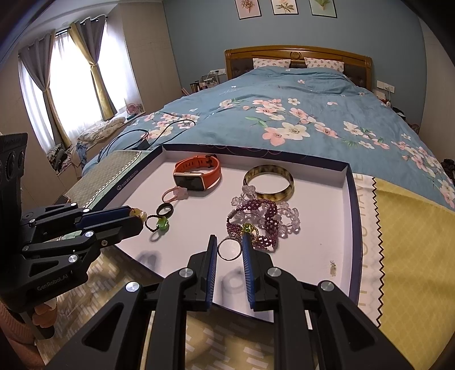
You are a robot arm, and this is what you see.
The orange smartwatch located at (198, 181), as compared with the tray located at (327, 244), is found further to the left in the image.
In this shot, the vertical image direction of the tray located at (327, 244) with respect to the orange smartwatch located at (198, 181) is down.
In terms of distance from the viewer, the tray located at (327, 244) is, compared with the orange smartwatch located at (198, 181), closer.
